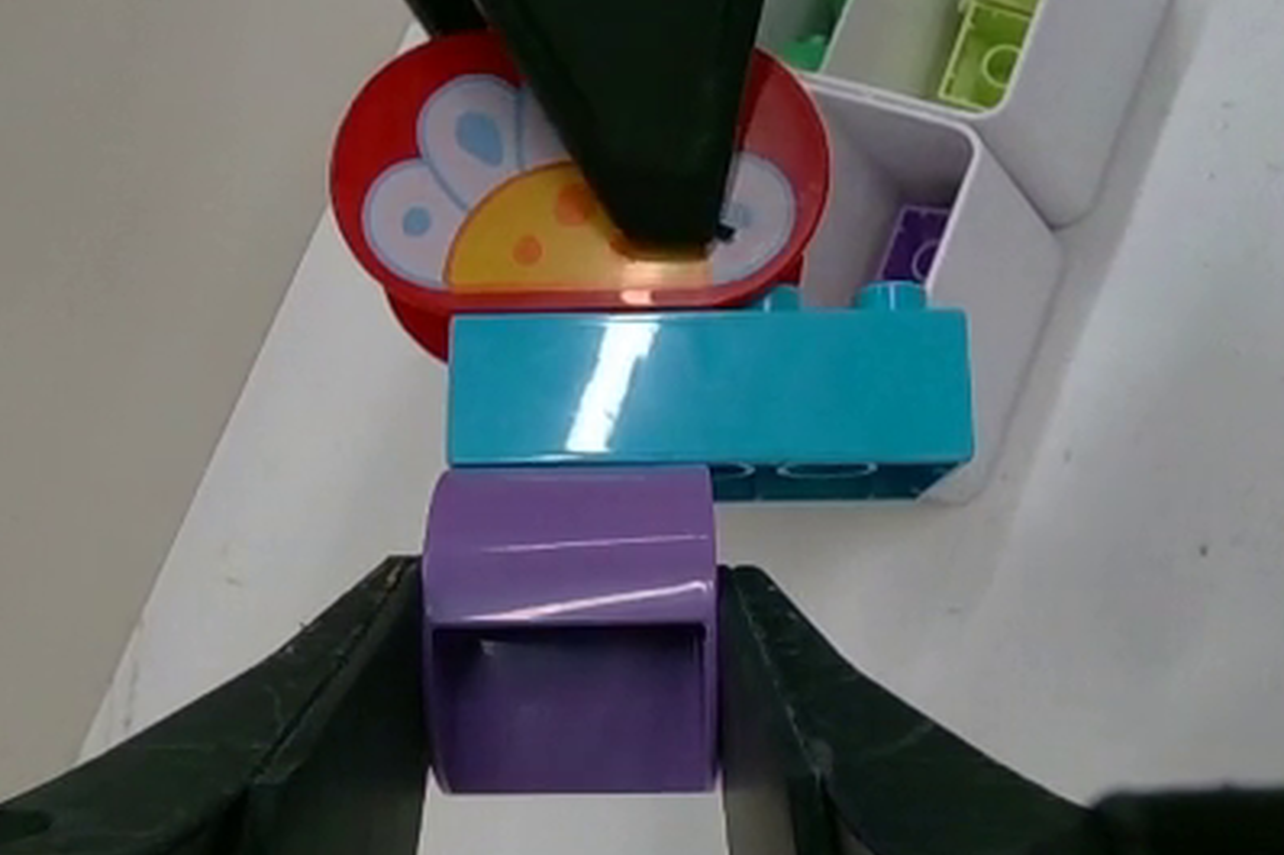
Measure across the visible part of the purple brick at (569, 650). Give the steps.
Actual size ≈ 3.6 cm
Edges: (569, 472), (569, 792)
Size in pixels = 792 - 472 = 320 px
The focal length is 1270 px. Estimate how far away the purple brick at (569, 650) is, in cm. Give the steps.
Depth = focal length × actual size / size in pixels = 1270 × 3.6 / 320 = 14.3 cm
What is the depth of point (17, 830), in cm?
7.3
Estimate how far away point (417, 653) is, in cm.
13.6
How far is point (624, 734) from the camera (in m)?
0.142
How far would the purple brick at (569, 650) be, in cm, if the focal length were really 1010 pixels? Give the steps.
Depth = focal length × actual size / size in pixels = 1010 × 3.6 / 320 = 11.4 cm
